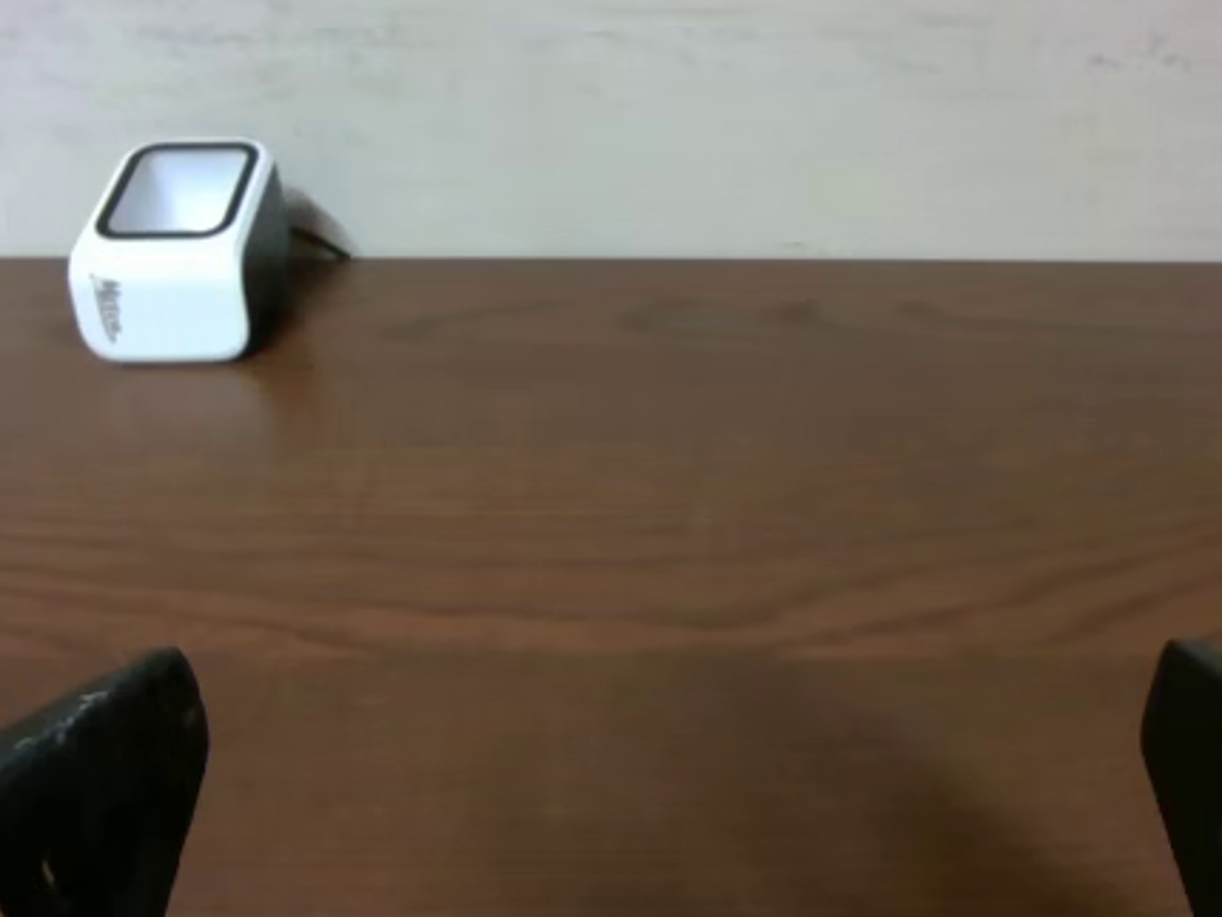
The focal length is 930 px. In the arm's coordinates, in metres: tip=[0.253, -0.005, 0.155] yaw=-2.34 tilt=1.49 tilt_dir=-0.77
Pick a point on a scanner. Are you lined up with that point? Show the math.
Scanner: at (178, 254)
Where the gripper would land if it went straight down: below the image
Offset right in the image ≈ -0.244 m
Offset up in the image ≈ 0.368 m
Image right, in the arm's axes = (cos(yaw), sin(yaw)) = (cos(-2.34), sin(-2.34)) = (-0.696, -0.718)
Image up, in the arm's axes = (-sin(yaw), cos(yaw)) = (0.718, -0.696)
Move = offset right * image right + offset up * image up = -0.244 * (-0.696, -0.718) + 0.368 * (0.718, -0.696) = (0.434, -0.081) m
New position = tip + move = (0.253, -0.005) + (0.434, -0.081) = (0.687, -0.086) m
Length of the move = sqrt(0.434^2 + (-0.081)^2) = 0.441 m
Lined up (within 0.02 m)? 0.441 >= 0.02, so no
